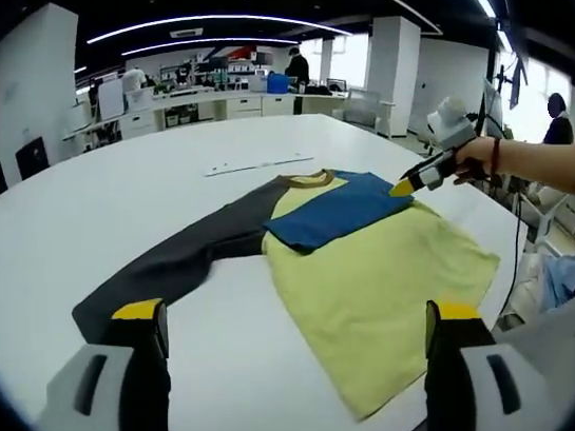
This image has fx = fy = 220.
Figure out whether the blue sleeve @ (334,210) or the dark grey sleeve @ (184,261) is nearer the camera.
The dark grey sleeve

Which sits closer to the camera, point (215,185) or the garment @ (379,278), in this frame?
The garment @ (379,278)

Could you work out the distance between point (465,203) and the dark grey sleeve @ (184,261)?
63.4 cm

Less than 20 cm from the camera: is that where the white bench @ (106,215) is? Yes or no?
No

point (465,203) vs point (180,90), which is further away
Point (180,90)

Going by depth from the camera, is point (426,43) the nearer one relative to point (275,320)? Yes or no?
No

